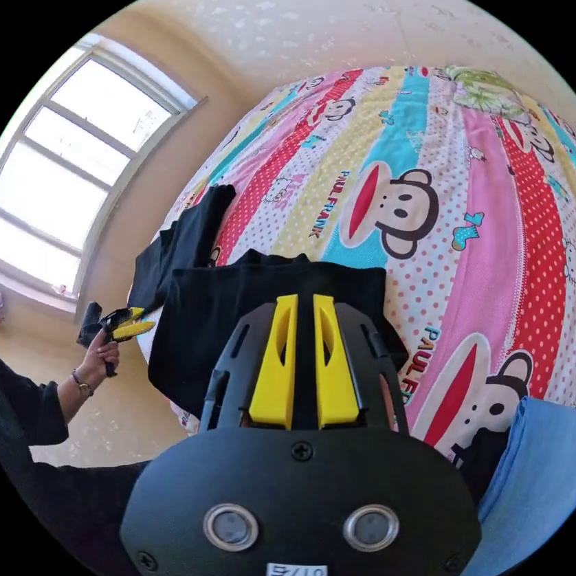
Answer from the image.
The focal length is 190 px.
- Depth estimate for the surface at (436, 403), please. Round it.
- 0.21 m
- From the camera, how far is the surface at (171, 190)? Round it.
- 1.38 m
- Compare the depth of the surface at (457, 278) and the surface at (302, 194). Which is farther?
- the surface at (302, 194)
- Camera-to-surface at (171, 234) range? Round it.
- 0.79 m
- Along the camera's optical axis, how much farther is the surface at (155, 311) than the surface at (418, 214)? Round it.
- 0.40 m
- Distance from the surface at (171, 190) to the surface at (457, 278)? Round it.
- 1.90 m
